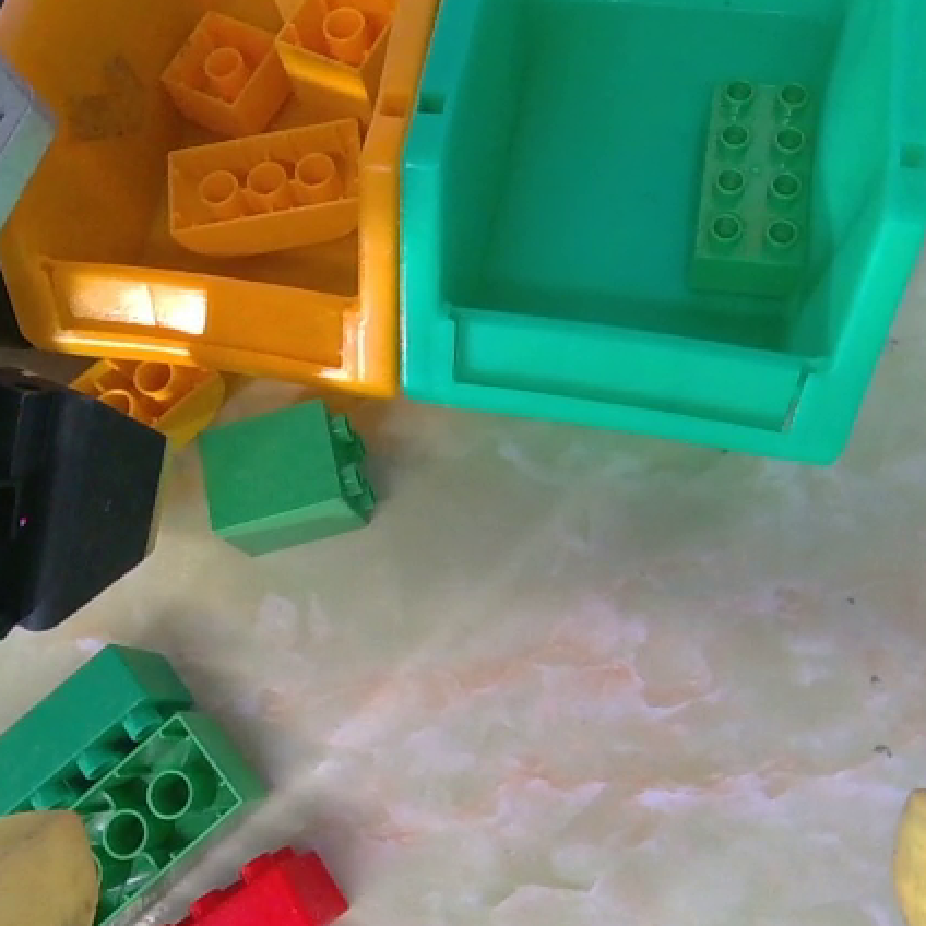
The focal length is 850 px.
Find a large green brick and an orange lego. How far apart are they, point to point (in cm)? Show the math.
Large green brick: at (112, 704), depth ≈ 22.9 cm
Orange lego: at (263, 193), depth ≈ 28.0 cm
Difference in the image plane ≈ 16.0 cm
Depth difference = 28.0 - 22.9 = 5.1 cm
Distance = sqrt(difference in the image plane^2 + depth difference^2) = sqrt(16.0^2 + 5.1^2) = 16.8 cm
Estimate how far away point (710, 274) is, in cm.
25.8
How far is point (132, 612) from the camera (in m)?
0.27
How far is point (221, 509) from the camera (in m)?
0.24
